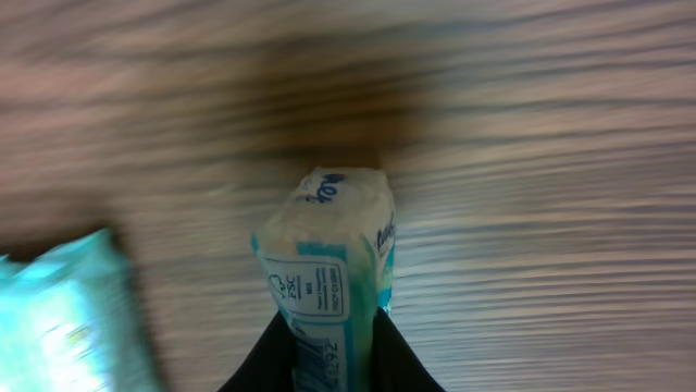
Prompt: What side-to-side motion aligns the claw with the teal printed packet at pixel (322, 244)?
Response: Left by 0.4 centimeters

Prompt: Estimate the left/right move needed to align the gripper with the green packet at pixel (73, 343).
1) right by 8.4 centimeters
2) left by 8.4 centimeters
Response: 2

Prompt: Gripper-frame vertical error to the teal printed packet at pixel (322, 244)?
1) up by 3.3 centimeters
2) down by 3.3 centimeters
Response: 1

Prompt: Need the vertical delta between the gripper's pointing axis and the green packet at pixel (73, 343) in gripper coordinates.
Response: Down by 1.6 centimeters

